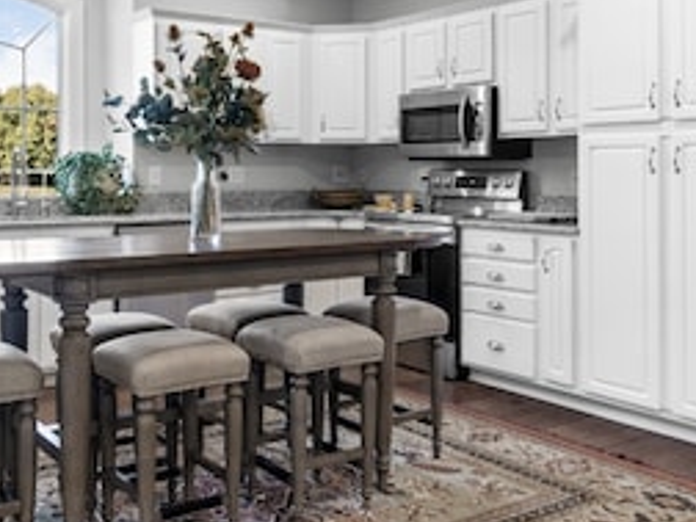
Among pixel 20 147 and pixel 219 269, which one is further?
pixel 20 147

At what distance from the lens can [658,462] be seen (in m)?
3.78

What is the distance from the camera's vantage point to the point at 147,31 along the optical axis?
17.1ft

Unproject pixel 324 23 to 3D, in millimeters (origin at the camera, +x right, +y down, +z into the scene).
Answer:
(-188, -1769, 6363)

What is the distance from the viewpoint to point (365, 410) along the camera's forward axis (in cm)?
322

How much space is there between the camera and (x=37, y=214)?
5115 millimetres

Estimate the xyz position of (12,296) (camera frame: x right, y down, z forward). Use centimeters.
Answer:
(-116, 12, 293)

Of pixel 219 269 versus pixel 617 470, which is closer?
pixel 219 269

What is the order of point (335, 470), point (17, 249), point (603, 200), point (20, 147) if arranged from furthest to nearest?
1. point (20, 147)
2. point (603, 200)
3. point (335, 470)
4. point (17, 249)

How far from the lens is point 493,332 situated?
4.80 metres

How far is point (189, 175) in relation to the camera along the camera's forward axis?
18.8 feet

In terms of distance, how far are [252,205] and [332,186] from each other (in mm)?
731

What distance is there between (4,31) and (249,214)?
198 cm

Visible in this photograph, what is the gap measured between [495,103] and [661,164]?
4.39ft

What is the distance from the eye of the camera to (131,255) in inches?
99.0

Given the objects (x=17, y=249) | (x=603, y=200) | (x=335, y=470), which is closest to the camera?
(x=17, y=249)

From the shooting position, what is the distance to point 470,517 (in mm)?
3090

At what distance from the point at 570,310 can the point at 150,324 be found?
2.22 m

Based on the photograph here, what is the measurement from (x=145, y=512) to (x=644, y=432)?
249cm

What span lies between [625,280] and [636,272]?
2.8 inches

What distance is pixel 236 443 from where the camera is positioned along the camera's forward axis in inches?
109

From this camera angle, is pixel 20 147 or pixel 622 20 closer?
pixel 622 20

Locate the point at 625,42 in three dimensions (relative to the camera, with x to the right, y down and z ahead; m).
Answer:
(1.24, -1.01, 4.06)
